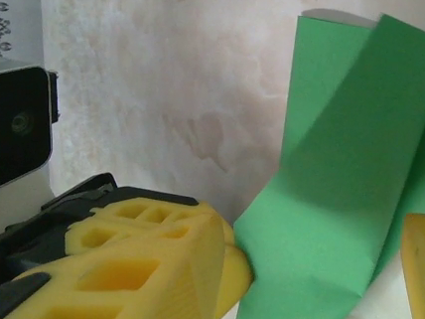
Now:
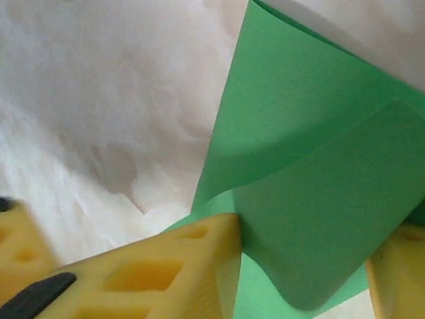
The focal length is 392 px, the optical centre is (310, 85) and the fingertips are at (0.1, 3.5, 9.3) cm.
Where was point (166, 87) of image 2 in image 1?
[251, 57]
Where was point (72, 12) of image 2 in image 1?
[183, 9]
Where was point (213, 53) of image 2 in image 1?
[291, 21]
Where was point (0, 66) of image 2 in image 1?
[122, 64]
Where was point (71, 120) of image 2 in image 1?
[174, 100]
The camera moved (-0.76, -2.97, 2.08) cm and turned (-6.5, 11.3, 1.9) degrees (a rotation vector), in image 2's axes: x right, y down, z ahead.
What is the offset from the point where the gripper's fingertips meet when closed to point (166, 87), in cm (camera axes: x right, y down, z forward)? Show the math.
In image 1: (251, 57)
Lens distortion: small
Corrected for the turn = (251, 57) rotated by (6.5, -11.3, -1.9) degrees = (165, 12)
Parallax in y = 12 - 87 = -75 px
Pixels from centre = 12 - 85 = -73 px
Depth = (focal length × move down - pixels from centre × move ahead) / parallax = (392 × (-2.97) - (-73) × 2.08) / (-75) = (-1164.24 - (-151.84)) / (-75) = -1012.4 / (-75) = 13.5 cm
Right of the camera = (x - centre x) × depth / focal length = (166 - 310) × 13.5 / 392 = -5.0 cm
Down from the camera = (y - centre y) × depth / focal length = (87 - 85) × 13.5 / 392 = 0.1 cm
Offset = (right, down, depth) - fingertips = (-5.0, 0.1, 13.5) - (0.1, 3.5, 9.3) = (-5.1, -3.4, 4.2) cm
Between the fingers? no
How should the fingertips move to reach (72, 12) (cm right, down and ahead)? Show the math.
In image 1: (183, 9)
Lens distortion: small
Corrected for the turn = (183, 9) rotated by (6.5, -11.3, -1.9) degrees = (81, -42)
Parallax in y = -42 - 12 = -54 px
Pixels from centre = -42 - 85 = -127 px
Depth = (focal length × move down - pixels from centre × move ahead) / parallax = (392 × (-2.97) - (-127) × 2.08) / (-54) = (-1164.24 - (-264.16)) / (-54) = -900.08 / (-54) = 16.7 cm
Right of the camera = (x - centre x) × depth / focal length = (72 - 310) × 16.7 / 392 = -10.1 cm
Down from the camera = (y - centre y) × depth / focal length = (12 - 85) × 16.7 / 392 = -3.1 cm
Offset = (right, down, depth) - fingertips = (-10.1, -3.1, 16.7) - (0.1, 3.5, 9.3) = (-10.2, -6.6, 7.4) cm
Between the fingers? no
